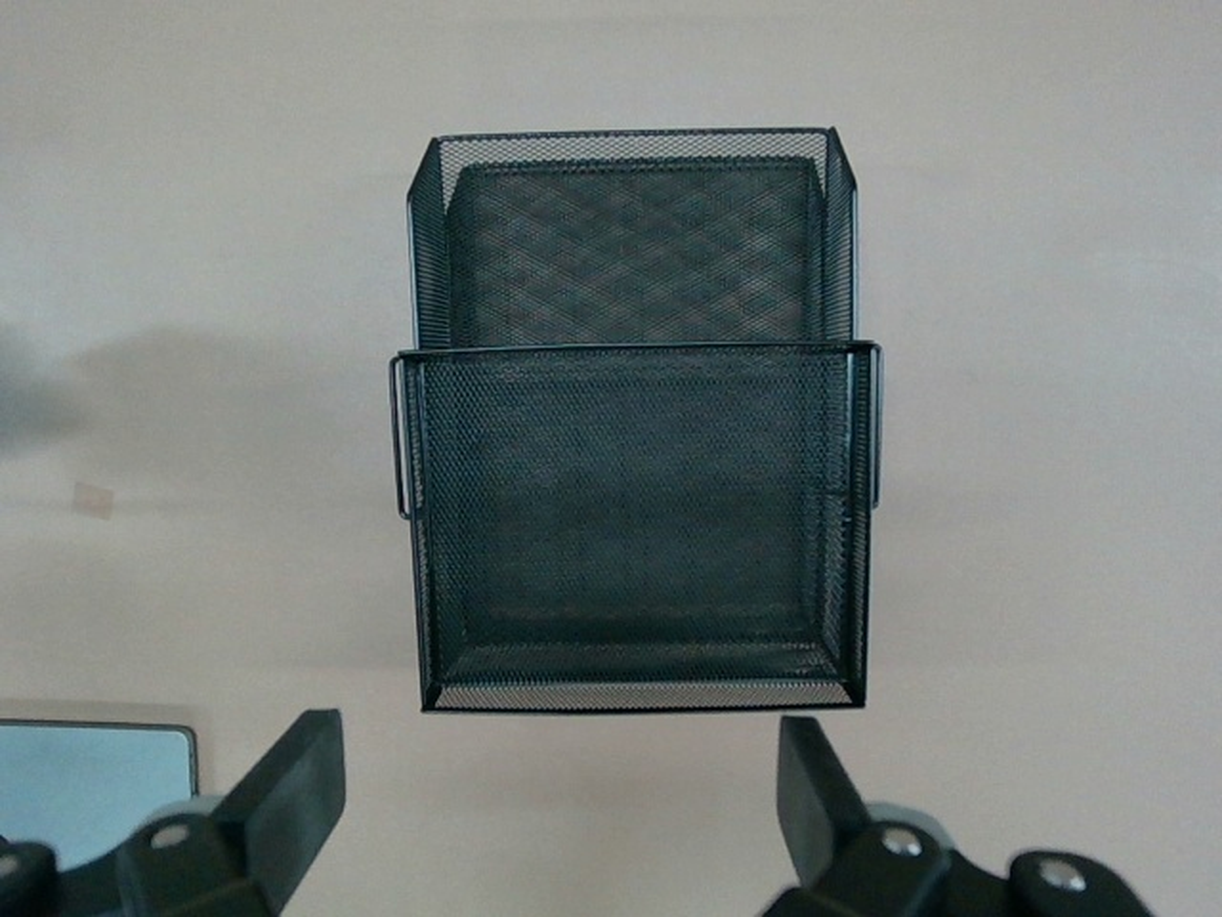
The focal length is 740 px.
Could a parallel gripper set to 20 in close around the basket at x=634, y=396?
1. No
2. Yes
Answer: 2.
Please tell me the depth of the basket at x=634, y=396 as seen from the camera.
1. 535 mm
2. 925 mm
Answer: 1.
